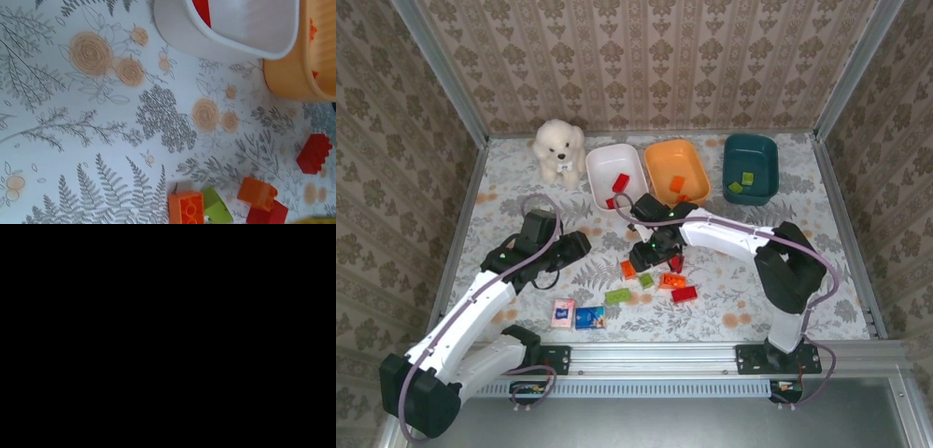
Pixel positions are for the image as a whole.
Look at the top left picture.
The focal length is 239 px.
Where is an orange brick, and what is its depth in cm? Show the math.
Position in the image: (186, 215)
Edge pixels: (169, 218), (204, 216)
Size in the image = √((204 - 169)² + (218 - 216)²) = 35 px
Real size ≈ 3.7 cm
Depth = focal length × real size / size in the image = 239 × 3.7 / 35 = 25.3 cm
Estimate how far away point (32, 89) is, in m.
0.20
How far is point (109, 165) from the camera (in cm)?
22.7
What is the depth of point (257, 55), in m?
0.23
